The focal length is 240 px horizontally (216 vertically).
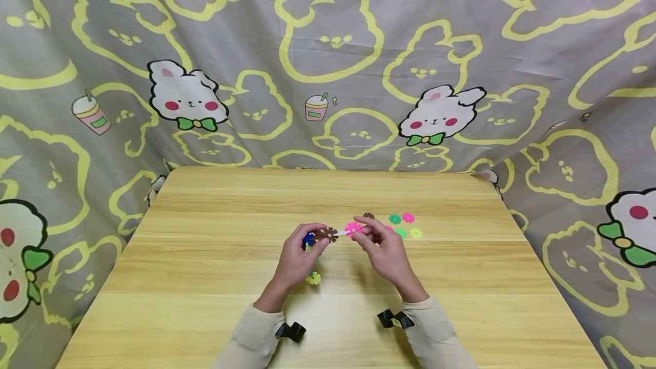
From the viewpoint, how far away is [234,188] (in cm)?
69.2

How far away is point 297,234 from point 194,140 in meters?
0.454

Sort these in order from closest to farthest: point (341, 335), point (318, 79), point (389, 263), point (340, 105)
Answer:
point (389, 263) < point (341, 335) < point (318, 79) < point (340, 105)

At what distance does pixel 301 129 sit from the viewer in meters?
0.631

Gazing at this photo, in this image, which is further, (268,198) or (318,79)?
(268,198)

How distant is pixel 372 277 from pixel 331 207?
0.221 metres

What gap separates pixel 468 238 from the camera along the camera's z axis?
0.614 meters

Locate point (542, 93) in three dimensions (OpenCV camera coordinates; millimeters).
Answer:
(479, -228, 531)

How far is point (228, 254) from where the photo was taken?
22.24 inches

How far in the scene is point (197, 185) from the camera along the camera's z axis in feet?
2.264

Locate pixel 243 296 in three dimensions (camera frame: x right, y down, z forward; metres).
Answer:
(-0.182, 0.264, 0.509)

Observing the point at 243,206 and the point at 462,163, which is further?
the point at 462,163

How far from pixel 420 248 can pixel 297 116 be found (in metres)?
0.476

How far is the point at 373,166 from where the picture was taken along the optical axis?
0.745 m

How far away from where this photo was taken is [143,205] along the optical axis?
60.9cm

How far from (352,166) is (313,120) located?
0.693 feet

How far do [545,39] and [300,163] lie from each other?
2.083 ft

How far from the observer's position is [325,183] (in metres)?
0.722

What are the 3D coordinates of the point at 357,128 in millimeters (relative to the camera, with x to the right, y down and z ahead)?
(80, -168, 637)

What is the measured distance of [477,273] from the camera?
55.6 cm

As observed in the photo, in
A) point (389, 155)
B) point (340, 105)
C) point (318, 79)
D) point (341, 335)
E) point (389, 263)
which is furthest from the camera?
point (389, 155)

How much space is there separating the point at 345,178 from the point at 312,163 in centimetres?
11.4

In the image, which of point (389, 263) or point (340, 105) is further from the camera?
point (340, 105)
